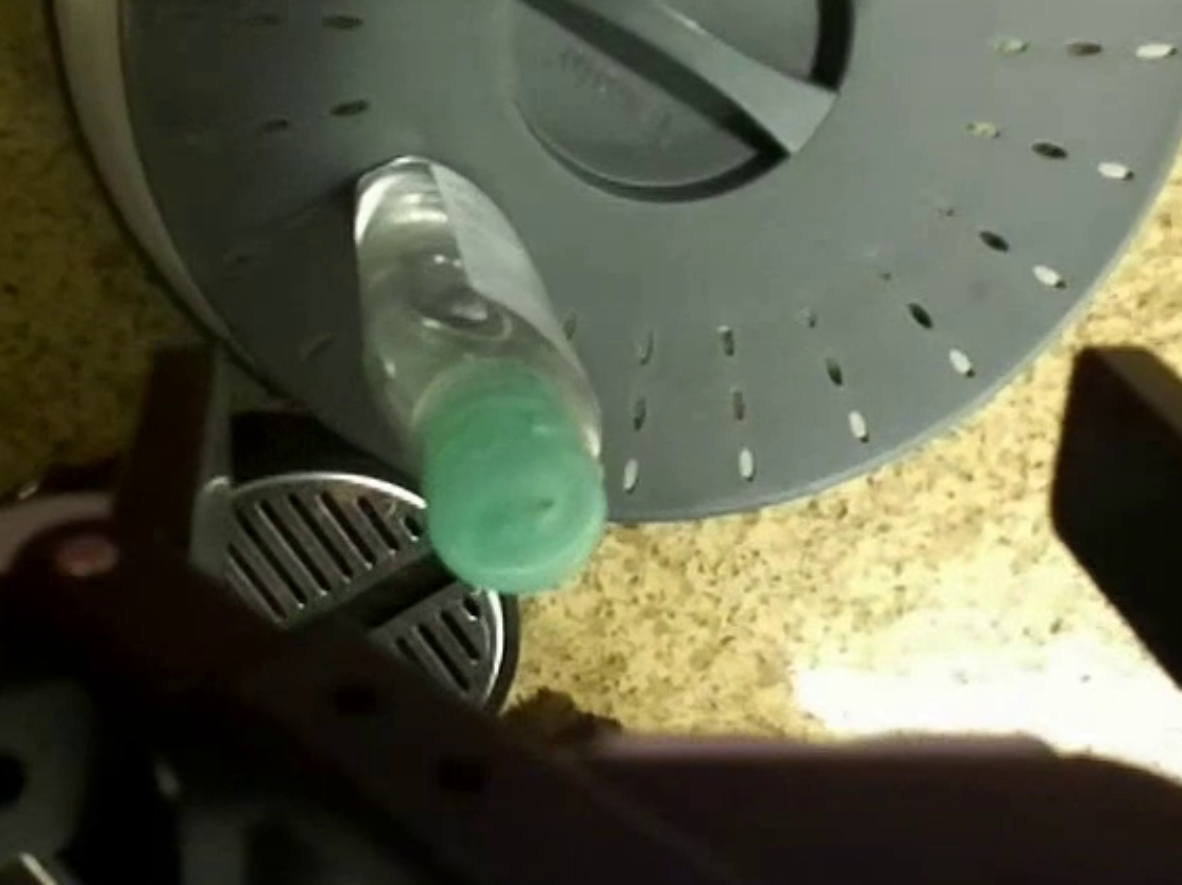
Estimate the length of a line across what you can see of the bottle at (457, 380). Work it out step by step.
True span ≈ 2.9 cm
Opposite edges: (379, 409), (567, 341)
Apparent span = sqrt((567 - 379)^2 + (409 - 341)^2) = 200 px
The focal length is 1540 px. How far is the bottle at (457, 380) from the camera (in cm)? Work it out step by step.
Distance from the camera = focal length * true span / apparent span = 1540 * 2.9 / 200 = 22.3 cm
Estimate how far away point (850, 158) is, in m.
0.301
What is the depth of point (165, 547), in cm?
11.9
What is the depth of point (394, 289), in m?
0.240
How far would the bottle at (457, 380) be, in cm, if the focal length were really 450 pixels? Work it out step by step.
Distance from the camera = focal length * true span / apparent span = 450 * 2.9 / 200 = 6.5 cm
